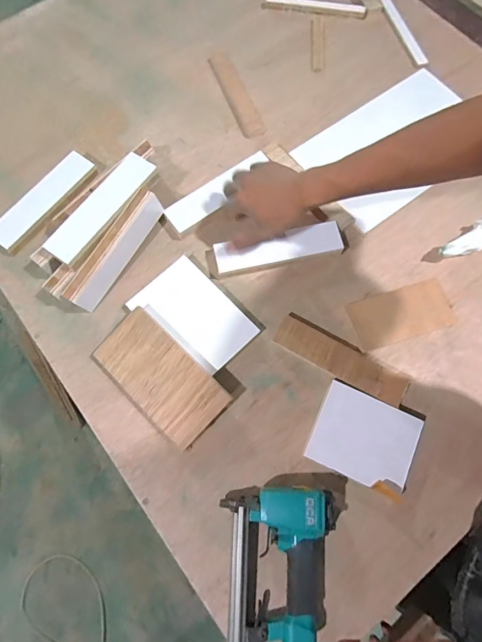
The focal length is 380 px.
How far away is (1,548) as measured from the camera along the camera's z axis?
4.032 ft

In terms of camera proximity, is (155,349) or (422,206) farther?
(422,206)

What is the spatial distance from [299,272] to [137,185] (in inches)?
11.22

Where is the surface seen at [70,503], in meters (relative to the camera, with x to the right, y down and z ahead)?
(-0.601, 0.641, 1.322)

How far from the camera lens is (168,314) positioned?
0.573 meters

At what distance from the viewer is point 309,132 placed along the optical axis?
721 millimetres

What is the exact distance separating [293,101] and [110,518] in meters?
1.413

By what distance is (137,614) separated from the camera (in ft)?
4.066

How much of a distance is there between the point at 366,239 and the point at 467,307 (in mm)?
190

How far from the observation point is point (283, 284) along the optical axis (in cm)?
59.4

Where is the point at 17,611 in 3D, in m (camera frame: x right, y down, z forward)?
(-0.722, 0.939, 1.215)

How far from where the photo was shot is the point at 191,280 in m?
0.588

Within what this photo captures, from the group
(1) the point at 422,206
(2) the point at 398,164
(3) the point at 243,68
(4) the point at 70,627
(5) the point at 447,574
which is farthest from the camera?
(4) the point at 70,627

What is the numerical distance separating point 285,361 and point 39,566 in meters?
1.245

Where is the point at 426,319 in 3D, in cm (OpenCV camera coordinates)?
(28.6, -0.3, 58.2)

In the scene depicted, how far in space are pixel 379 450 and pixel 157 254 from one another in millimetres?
451

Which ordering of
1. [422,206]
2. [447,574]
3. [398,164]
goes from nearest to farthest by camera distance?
[398,164] < [447,574] < [422,206]

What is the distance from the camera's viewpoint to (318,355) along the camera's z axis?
0.554m

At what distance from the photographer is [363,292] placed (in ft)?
1.950

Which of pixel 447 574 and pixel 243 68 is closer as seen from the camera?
pixel 447 574

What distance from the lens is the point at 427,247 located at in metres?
0.633

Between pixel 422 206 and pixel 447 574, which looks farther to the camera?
pixel 422 206

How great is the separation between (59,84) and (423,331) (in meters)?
0.819
